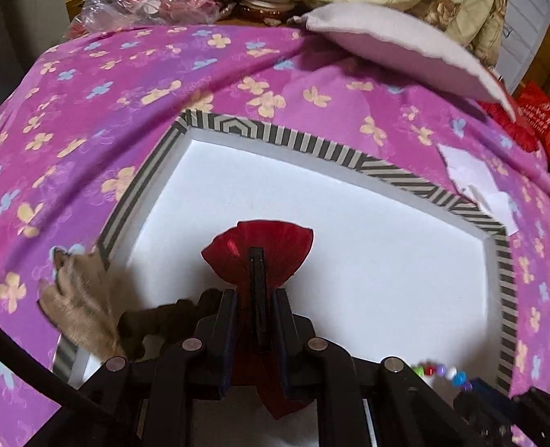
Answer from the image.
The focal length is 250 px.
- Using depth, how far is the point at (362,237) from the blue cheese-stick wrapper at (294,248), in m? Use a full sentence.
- The camera can't see the blue cheese-stick wrapper from here.
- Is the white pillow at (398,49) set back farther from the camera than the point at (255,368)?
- yes
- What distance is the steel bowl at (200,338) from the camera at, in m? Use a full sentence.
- I'd need a view that shows the steel bowl, and this one doesn't.
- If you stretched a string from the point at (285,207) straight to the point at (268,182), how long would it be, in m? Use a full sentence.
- A straight line from the point at (285,207) to the point at (268,182) would be 0.026 meters long.
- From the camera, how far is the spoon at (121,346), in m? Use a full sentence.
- I can't find the spoon in this picture.
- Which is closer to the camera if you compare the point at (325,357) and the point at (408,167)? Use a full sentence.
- Between the point at (325,357) and the point at (408,167), the one closer to the camera is the point at (325,357).
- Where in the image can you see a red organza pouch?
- (276,244)
